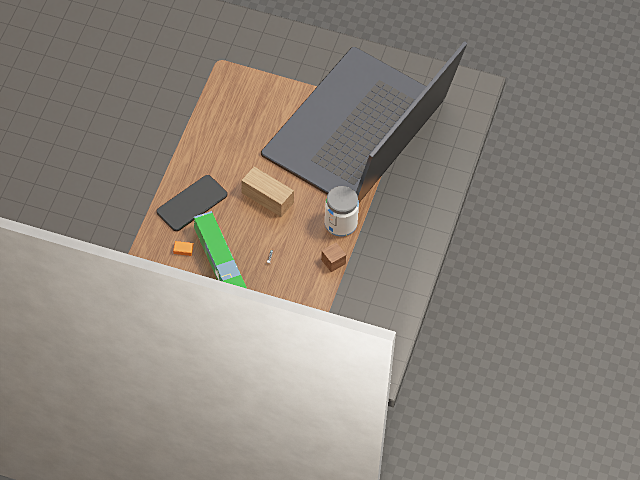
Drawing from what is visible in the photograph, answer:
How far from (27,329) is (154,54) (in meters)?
0.799

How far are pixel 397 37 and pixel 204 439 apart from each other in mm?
1573

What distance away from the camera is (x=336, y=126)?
4.510 m

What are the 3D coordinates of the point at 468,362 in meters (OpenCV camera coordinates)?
(0.350, 0.288, 4.935)

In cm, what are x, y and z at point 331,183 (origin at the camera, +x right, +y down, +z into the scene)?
(2.4, -11.9, 442.9)

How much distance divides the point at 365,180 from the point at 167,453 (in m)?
0.705

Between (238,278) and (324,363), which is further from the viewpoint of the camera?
(238,278)

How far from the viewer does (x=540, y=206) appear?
5.180 meters

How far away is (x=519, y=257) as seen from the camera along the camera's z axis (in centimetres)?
509.7

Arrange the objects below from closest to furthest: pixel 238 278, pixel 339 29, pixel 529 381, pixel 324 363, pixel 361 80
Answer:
pixel 324 363 → pixel 238 278 → pixel 361 80 → pixel 529 381 → pixel 339 29

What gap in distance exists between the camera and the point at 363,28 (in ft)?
17.945

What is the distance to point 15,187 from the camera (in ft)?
14.493

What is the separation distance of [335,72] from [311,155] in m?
0.229

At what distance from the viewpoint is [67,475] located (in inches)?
182.31

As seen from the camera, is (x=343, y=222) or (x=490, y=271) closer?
(x=343, y=222)

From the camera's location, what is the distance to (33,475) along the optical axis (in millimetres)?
4690

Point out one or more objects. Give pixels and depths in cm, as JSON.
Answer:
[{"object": "phone", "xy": [191, 203], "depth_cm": 439.7}, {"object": "box", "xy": [217, 250], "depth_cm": 429.1}]

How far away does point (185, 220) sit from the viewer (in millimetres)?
4373
